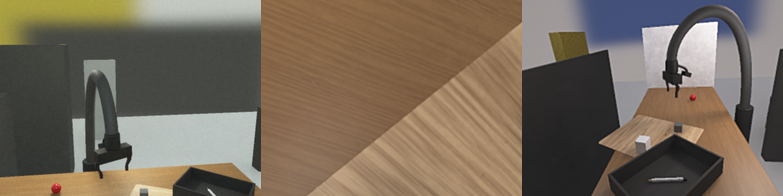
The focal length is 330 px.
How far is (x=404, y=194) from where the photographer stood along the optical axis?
286mm

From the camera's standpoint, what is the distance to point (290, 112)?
25.3 centimetres

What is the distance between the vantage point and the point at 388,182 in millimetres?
280

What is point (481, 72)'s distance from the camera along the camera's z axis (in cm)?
23.3

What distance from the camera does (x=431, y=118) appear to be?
0.825 ft

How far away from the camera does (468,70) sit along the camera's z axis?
0.233 metres

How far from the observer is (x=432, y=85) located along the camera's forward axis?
239mm
